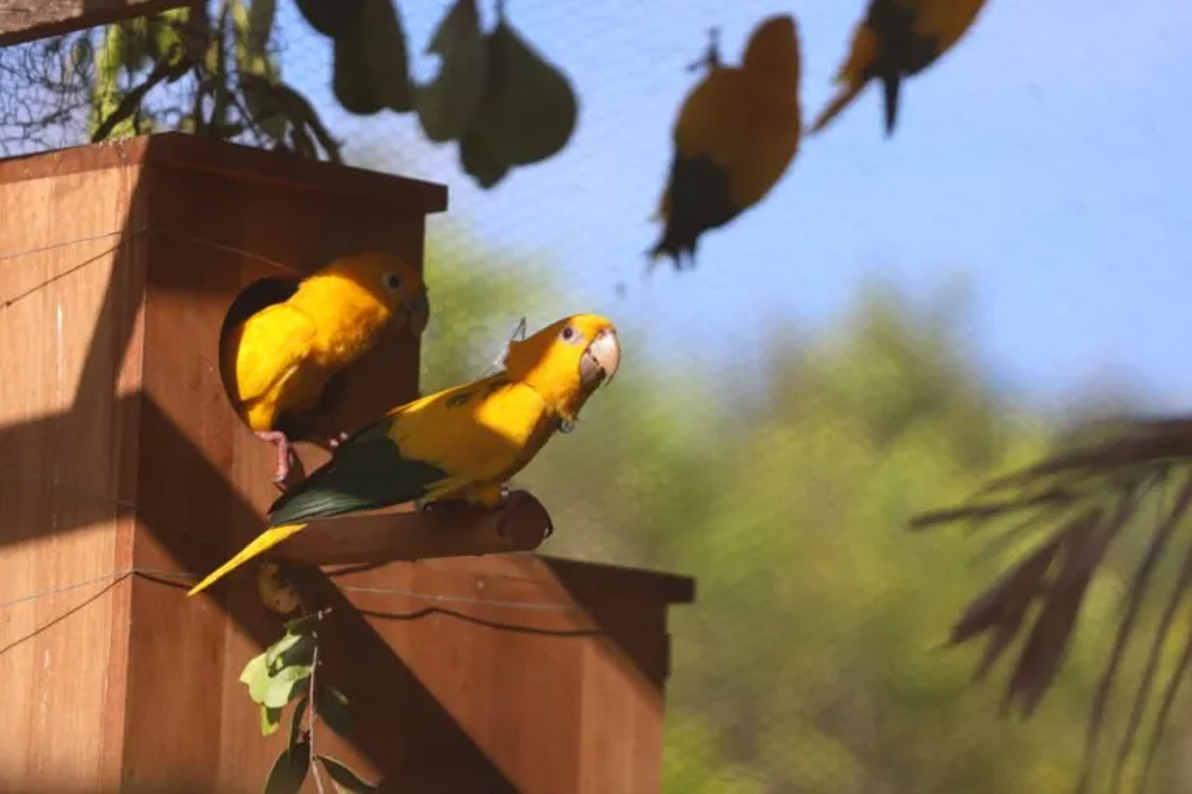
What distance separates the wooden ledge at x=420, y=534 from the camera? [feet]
5.8
